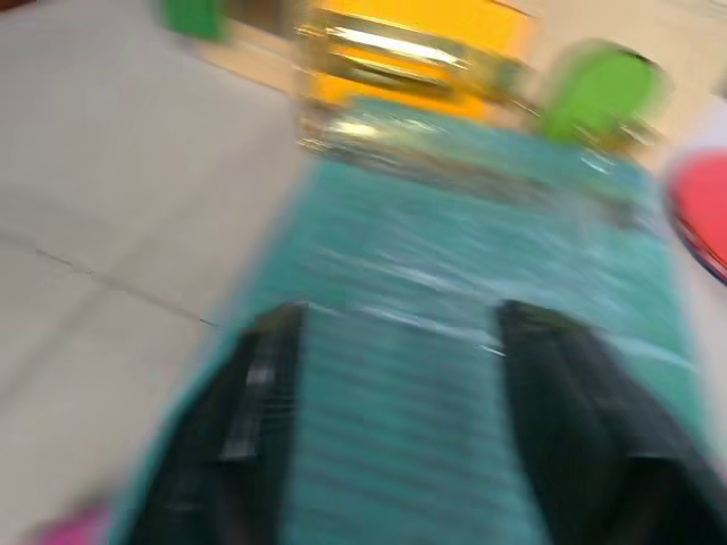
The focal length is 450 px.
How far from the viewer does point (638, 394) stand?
0.209 ft

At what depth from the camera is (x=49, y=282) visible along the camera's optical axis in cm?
18.2

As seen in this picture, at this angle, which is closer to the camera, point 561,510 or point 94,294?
point 561,510

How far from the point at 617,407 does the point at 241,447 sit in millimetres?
53

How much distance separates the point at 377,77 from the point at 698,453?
23.2 cm

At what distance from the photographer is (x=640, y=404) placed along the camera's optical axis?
2.45 inches

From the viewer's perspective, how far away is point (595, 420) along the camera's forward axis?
0.203ft

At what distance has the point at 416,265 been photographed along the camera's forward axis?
0.166 metres

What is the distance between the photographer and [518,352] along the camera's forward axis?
0.082m

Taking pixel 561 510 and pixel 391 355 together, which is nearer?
pixel 561 510

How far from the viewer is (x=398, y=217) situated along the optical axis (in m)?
0.186

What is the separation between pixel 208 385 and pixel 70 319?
136 millimetres

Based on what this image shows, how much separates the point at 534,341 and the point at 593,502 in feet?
0.084

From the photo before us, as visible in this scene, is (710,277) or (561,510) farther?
(710,277)

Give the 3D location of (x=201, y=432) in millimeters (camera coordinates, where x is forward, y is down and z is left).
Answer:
(62, 23, 22)

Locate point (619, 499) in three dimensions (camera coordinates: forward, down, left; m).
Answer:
(0.060, 0.031, -0.036)

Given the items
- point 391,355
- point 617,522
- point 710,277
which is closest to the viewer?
point 617,522

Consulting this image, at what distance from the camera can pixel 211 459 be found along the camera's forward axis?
0.194 feet

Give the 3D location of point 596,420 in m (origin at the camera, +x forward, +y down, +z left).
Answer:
(0.062, 0.021, -0.033)

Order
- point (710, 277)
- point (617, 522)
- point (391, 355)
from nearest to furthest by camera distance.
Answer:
point (617, 522)
point (391, 355)
point (710, 277)

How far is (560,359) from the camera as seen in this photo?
72mm
